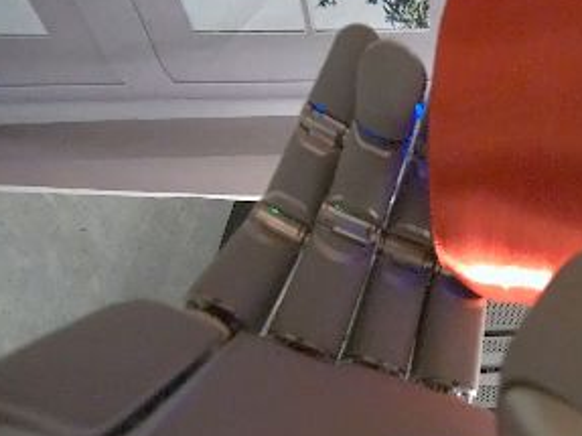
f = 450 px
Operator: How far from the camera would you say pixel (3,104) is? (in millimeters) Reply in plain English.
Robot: 669mm, roughly.
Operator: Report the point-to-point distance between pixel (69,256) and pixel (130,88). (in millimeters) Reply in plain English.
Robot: 549mm
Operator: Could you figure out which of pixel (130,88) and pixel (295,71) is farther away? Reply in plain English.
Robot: The farther one is pixel (130,88).
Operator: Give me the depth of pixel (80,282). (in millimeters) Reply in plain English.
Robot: It's about 1063mm away.
